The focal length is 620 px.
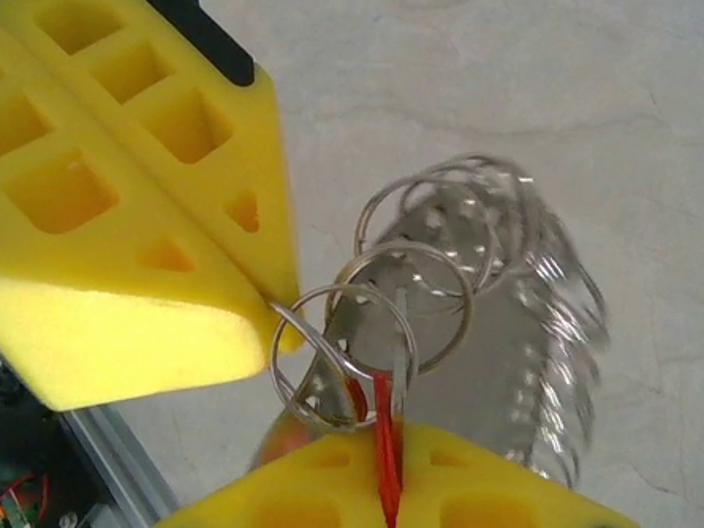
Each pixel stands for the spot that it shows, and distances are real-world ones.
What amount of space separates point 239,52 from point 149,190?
2.8 centimetres

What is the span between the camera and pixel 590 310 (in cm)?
39.2

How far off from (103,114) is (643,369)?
366 mm

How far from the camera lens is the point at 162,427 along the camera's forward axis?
20.48 inches

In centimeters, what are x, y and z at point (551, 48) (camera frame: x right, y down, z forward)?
(15.6, -16.9, 46.9)

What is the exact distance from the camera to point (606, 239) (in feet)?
1.328

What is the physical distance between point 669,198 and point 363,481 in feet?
1.265

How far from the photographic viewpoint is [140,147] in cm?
8.1

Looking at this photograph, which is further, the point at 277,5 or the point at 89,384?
the point at 277,5

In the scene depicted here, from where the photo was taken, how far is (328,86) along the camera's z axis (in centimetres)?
56.1

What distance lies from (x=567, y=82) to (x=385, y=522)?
0.448 metres

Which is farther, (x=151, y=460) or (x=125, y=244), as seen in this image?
(x=151, y=460)

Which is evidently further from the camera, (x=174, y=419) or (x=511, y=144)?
(x=174, y=419)

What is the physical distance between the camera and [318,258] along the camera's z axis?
1.657 ft

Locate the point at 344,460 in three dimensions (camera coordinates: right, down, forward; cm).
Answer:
(-0.1, 2.5, 8.2)

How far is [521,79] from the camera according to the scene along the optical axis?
1.549ft

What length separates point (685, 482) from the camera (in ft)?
1.127

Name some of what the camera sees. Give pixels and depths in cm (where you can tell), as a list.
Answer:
- keyring [513,370]
- keys [388,402]: 8.4 cm
